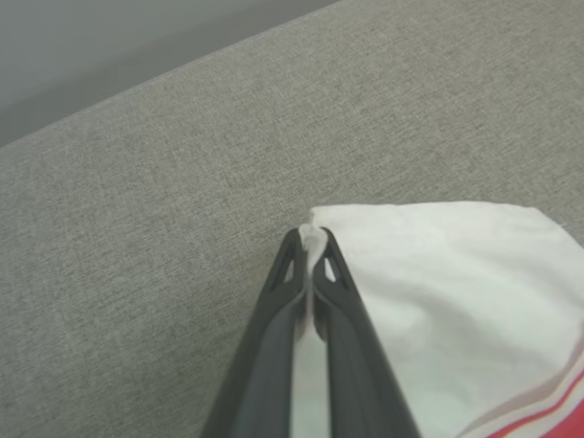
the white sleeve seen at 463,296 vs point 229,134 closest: The white sleeve seen at 463,296.
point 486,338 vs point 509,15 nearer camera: Point 486,338.
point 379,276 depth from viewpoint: 12.4 centimeters.
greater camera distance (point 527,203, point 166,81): Point 166,81.
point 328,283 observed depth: 8.3 centimeters.
